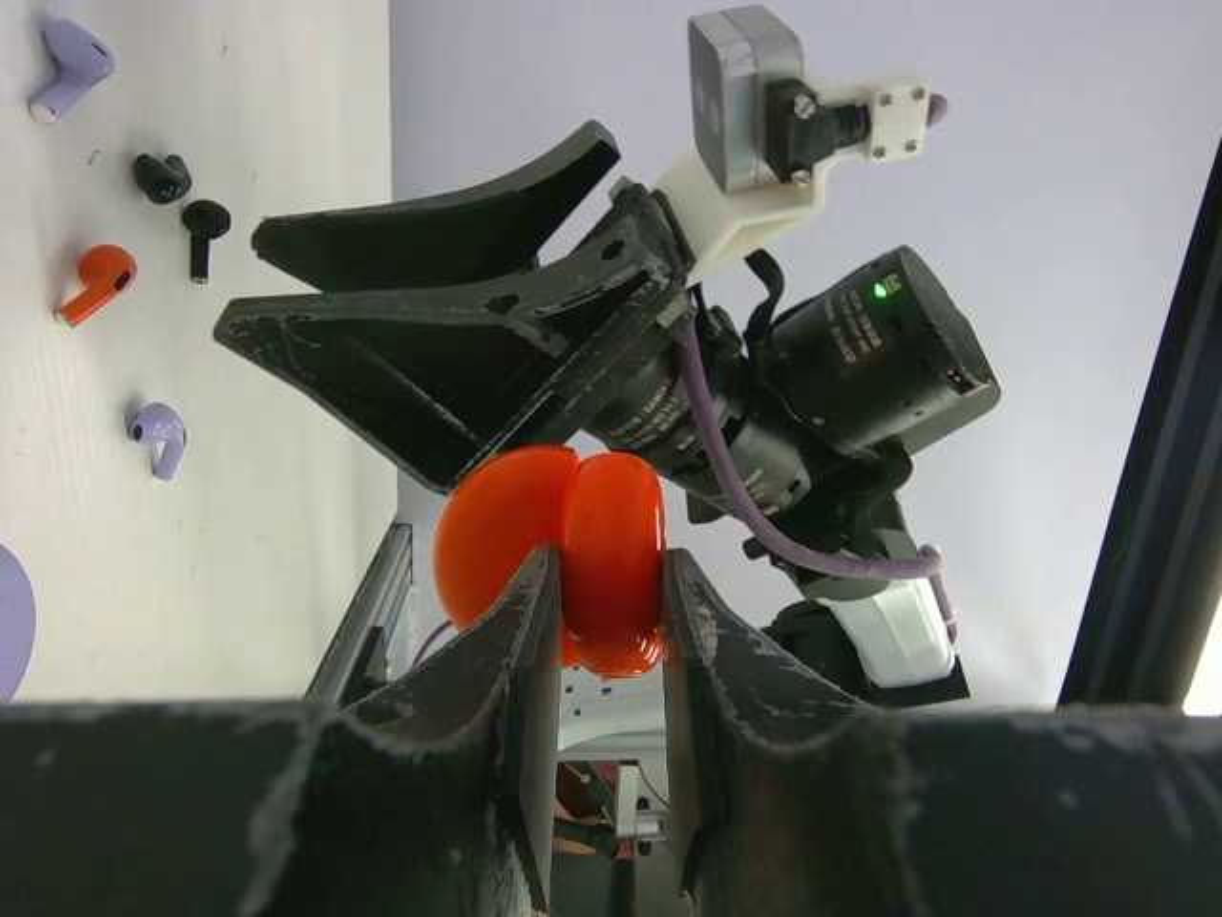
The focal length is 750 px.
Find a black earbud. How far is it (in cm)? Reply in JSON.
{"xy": [163, 180], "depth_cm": 25.5}
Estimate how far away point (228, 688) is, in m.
0.351
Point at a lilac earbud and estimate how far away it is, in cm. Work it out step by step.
Position in the image: (159, 425)
Edges: (143, 407), (177, 462)
Size in the image = √((177 − 143)² + (462 − 407)²) = 65 px
Real size ≈ 2.4 cm
Depth = focal length × real size / size in the image = 750 × 2.4 / 65 = 27.7 cm
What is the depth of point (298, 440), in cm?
45.3
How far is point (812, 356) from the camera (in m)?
0.257
